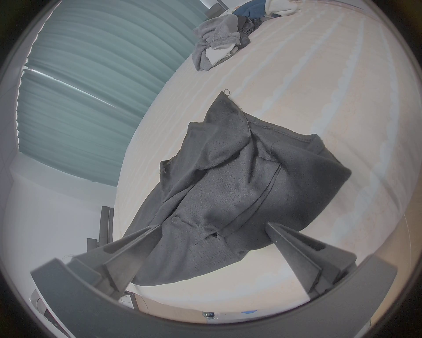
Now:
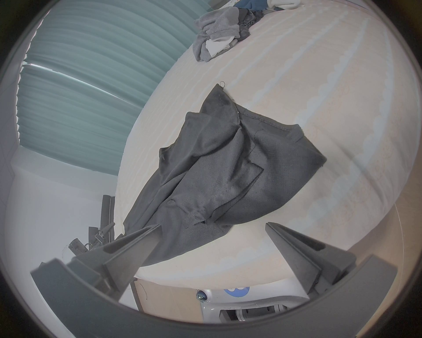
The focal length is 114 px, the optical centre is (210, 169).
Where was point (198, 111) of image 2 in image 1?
[201, 121]
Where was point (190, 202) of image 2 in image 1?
[197, 224]
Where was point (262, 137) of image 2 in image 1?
[281, 150]
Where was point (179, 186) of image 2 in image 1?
[184, 204]
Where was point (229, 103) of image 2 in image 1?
[237, 111]
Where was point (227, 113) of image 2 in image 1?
[235, 123]
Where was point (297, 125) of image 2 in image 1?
[316, 135]
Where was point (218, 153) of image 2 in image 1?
[228, 168]
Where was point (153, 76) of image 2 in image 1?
[151, 87]
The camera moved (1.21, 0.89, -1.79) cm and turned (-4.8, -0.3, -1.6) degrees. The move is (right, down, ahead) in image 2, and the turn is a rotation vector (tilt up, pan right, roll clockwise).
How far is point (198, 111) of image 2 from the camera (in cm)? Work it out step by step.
Match in image 1: (201, 121)
Lens distortion: small
With the camera's turn undone = (201, 121) rotated by (4.8, 0.3, 1.6) degrees = (203, 109)
Parallax in x = 203 - 198 = 5 px, too small to triangulate
Depth ~ 23.7 cm
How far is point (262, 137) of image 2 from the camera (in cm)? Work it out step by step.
Match in image 1: (281, 150)
Lens distortion: too large to triangulate
Depth ~ 11.2 cm
